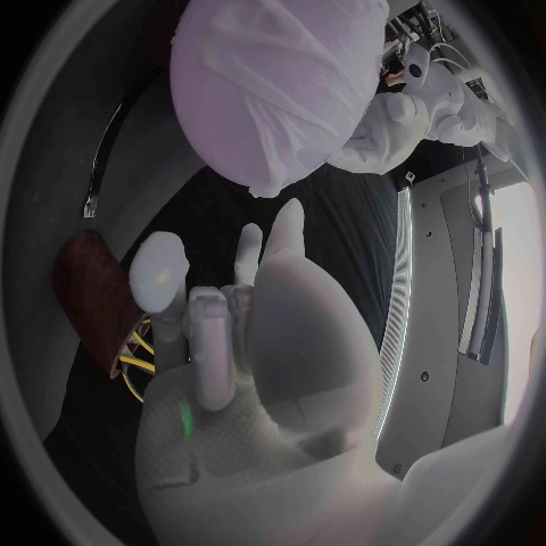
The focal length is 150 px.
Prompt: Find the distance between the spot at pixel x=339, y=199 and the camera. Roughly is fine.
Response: 110 cm

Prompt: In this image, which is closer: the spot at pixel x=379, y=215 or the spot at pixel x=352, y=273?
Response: The spot at pixel x=352, y=273

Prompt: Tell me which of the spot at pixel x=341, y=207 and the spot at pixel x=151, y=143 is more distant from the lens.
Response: The spot at pixel x=341, y=207

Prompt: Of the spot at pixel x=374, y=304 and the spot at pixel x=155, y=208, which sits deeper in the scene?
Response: The spot at pixel x=374, y=304

